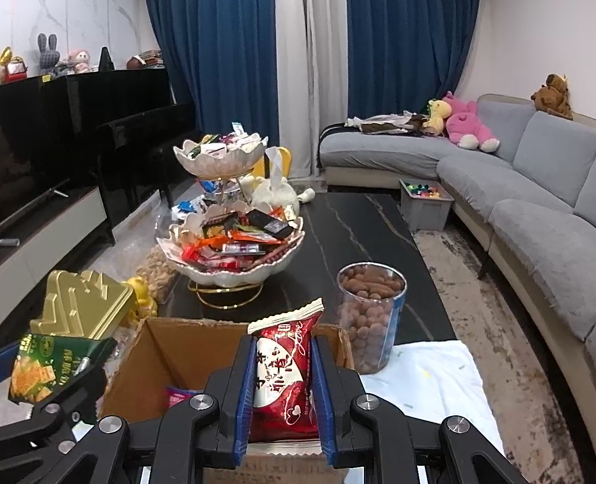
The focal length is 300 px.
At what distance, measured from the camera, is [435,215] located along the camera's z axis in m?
1.60

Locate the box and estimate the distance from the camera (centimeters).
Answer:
(160,357), 34.2 centimeters

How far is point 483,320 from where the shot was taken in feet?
3.35

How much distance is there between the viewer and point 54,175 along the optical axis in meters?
1.37

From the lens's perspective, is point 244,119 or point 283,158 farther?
point 244,119

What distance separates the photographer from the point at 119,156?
1.59 meters

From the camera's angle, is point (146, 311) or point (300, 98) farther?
point (300, 98)

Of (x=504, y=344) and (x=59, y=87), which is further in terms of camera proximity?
(x=59, y=87)

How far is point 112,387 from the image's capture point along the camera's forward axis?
0.756 ft

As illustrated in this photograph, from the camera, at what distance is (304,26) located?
2.01 meters

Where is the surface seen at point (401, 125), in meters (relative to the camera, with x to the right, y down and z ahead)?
(0.734, -0.829, 1.957)

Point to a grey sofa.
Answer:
(575,199)

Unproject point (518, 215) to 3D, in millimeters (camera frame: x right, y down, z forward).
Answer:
(825, -113, 921)

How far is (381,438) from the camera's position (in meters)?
0.06

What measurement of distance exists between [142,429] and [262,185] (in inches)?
33.32

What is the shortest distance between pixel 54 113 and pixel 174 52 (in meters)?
1.37

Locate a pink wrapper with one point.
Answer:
(178,397)

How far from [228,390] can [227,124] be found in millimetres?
2619

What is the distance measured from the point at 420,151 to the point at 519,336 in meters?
1.25

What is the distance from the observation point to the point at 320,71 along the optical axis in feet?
7.44

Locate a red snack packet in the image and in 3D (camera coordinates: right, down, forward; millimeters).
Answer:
(286,386), at (-4, 49, 96)
